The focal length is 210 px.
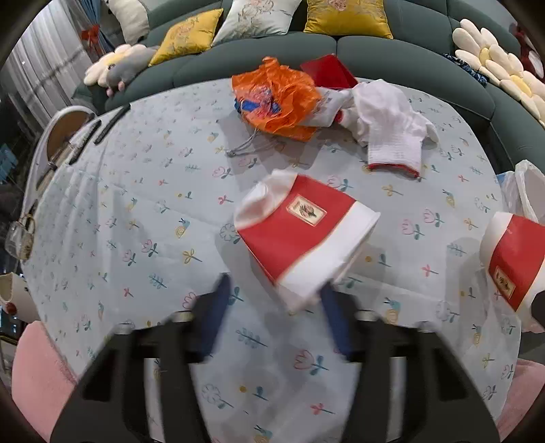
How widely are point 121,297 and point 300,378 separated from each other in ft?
0.586

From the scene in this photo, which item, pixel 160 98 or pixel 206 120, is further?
pixel 160 98

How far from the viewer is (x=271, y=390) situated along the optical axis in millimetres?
110

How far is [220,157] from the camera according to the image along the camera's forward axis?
0.231 meters

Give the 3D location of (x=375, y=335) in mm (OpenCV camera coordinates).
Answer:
(38, 42, 62)

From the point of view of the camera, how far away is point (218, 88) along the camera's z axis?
1.137ft

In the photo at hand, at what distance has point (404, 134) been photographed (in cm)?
17.6

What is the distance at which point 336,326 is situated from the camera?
0.258 ft

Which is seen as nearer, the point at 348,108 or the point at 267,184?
the point at 267,184

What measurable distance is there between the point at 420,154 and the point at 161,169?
30.7cm

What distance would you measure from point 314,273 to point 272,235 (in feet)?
0.125

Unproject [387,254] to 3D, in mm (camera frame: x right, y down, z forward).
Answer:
(90, 27, 146)

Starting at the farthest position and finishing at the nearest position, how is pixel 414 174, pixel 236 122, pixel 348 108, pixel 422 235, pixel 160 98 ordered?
pixel 160 98 > pixel 236 122 > pixel 348 108 > pixel 414 174 > pixel 422 235

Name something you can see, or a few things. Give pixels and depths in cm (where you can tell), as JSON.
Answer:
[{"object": "red card", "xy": [328, 69], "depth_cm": 22.2}, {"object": "orange plastic bag", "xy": [276, 99]}, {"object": "green sofa", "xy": [258, 57], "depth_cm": 61.1}, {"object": "white glove", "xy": [388, 123], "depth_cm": 17.4}, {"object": "flowered tablecloth", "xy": [136, 222], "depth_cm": 20.4}]

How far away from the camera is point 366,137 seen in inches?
7.57

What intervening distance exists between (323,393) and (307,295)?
3.06 inches

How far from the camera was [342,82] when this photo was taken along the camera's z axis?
223 millimetres

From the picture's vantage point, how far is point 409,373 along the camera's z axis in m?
0.049
